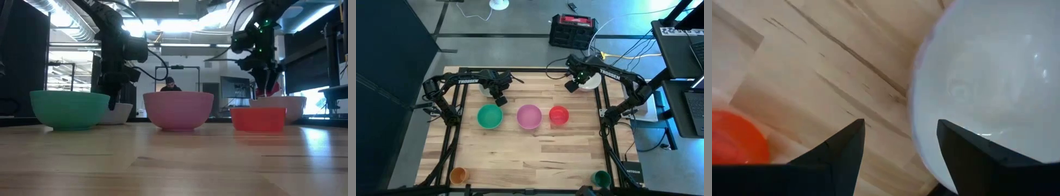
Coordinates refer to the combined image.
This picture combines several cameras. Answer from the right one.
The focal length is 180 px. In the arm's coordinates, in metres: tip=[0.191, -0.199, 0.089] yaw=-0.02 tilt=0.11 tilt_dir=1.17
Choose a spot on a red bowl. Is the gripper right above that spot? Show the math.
Red bowl: at (734, 138)
Spot straight below the gripper: (890, 90)
Error right in the image ≈ -0.172 m
Error up in the image ≈ -0.048 m
Image right, in the arm's axes = (cos(yaw), sin(yaw)) = (cos(-0.02), sin(-0.02)) = (1.000, -0.020)
Image up, in the arm's axes = (-sin(yaw), cos(yaw)) = (0.020, 1.000)
Move = error right · image right + error up · image up = -0.172 · (1.000, -0.020) + (-0.048) · (0.020, 1.000) = (-0.173, -0.045) m
Goal = tip + move = (0.191, -0.199) + (-0.173, -0.045) = (0.018, -0.244) m
Distance to move = √((-0.173)² + (-0.045)²) = 0.179 m
Lined up (within 0.02 m)? 0.179 ≥ 0.02, so no
